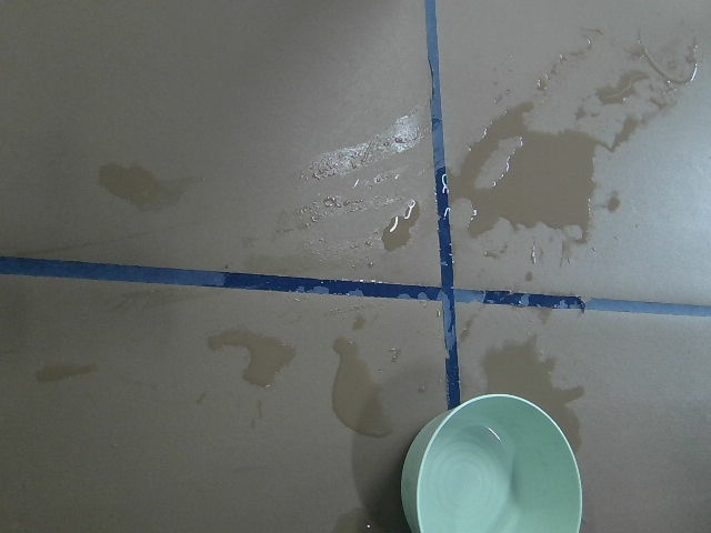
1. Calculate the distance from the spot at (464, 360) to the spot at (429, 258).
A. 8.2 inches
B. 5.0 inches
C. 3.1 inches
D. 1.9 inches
C. 3.1 inches
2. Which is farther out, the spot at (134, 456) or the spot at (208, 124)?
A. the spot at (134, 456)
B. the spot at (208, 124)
B. the spot at (208, 124)
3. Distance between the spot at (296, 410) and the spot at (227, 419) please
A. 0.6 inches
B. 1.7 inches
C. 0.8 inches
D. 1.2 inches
B. 1.7 inches
